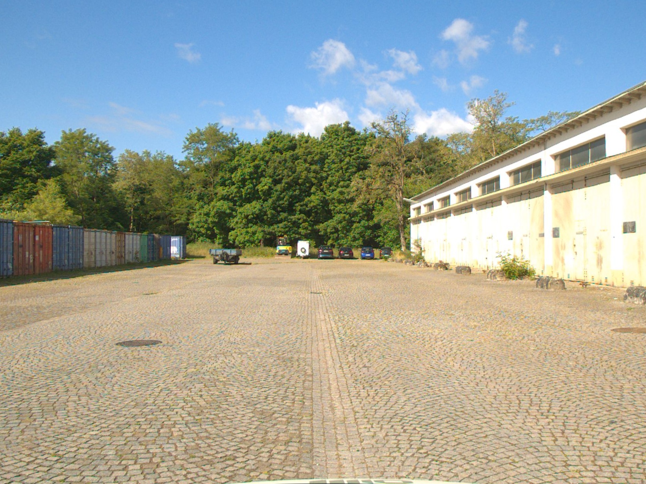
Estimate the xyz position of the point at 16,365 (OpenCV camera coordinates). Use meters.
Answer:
(-4.28, 1.64, 9.15)

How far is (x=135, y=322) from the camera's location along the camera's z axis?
556 inches

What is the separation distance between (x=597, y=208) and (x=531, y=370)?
16.4 m

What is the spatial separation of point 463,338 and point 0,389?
6838 millimetres

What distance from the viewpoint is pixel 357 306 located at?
17.4 m

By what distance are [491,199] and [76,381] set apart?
30384mm

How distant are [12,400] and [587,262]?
2089 cm

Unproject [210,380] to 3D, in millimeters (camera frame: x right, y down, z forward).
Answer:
(-1323, 1556, 7683)

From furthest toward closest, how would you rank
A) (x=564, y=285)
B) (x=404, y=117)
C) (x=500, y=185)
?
(x=404, y=117) → (x=500, y=185) → (x=564, y=285)

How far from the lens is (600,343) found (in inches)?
374

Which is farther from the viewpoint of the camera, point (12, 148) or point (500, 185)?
point (12, 148)

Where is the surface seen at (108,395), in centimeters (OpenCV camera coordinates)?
(-232, 157, 705)

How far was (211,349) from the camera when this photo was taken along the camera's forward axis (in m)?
10.2

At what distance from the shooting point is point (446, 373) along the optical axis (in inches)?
311

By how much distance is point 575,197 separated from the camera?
2424 cm

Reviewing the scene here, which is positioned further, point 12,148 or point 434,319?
point 12,148

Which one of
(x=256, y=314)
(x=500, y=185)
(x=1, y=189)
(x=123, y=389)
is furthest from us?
(x=1, y=189)

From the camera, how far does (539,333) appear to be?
10882mm

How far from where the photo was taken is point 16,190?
73012 millimetres

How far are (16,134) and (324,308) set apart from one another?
6779cm

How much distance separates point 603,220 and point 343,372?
1671 cm

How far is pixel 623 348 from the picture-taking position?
29.5ft

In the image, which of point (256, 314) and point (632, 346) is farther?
point (256, 314)
